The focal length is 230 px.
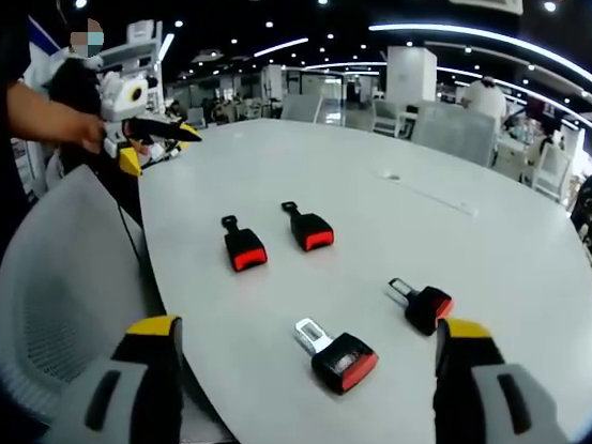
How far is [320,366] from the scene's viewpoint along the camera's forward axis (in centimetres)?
17.3

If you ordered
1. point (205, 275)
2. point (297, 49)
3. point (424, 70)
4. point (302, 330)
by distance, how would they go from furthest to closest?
point (297, 49) → point (424, 70) → point (205, 275) → point (302, 330)

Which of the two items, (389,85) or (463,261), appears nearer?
(463,261)

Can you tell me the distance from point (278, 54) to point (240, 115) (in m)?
2.54

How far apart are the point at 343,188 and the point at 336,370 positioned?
0.44 m

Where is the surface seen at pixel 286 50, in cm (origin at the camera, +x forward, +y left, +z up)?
(541.6, 30.7, 517.3)

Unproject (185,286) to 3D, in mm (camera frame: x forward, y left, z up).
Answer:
(282, 154, -90)

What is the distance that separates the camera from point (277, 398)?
0.531 ft

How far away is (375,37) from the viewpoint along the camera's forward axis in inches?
151.59

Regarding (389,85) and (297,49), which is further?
(297,49)

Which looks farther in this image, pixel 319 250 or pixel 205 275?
pixel 319 250

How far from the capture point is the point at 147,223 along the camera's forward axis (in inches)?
16.80

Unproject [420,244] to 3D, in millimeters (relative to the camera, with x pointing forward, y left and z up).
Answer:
(349, -214, -39)

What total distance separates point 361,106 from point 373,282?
21.194 ft

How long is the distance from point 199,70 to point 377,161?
23.119 ft

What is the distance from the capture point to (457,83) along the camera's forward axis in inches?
167.00

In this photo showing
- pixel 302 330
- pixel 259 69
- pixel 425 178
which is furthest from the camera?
pixel 259 69

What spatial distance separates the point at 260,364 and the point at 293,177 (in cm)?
49.7

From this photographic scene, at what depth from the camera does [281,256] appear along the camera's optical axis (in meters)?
0.34

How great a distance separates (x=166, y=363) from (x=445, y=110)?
131.5 centimetres

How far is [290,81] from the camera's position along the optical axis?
5.88m

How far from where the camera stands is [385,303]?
253 millimetres

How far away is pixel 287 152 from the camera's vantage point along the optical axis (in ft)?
2.74
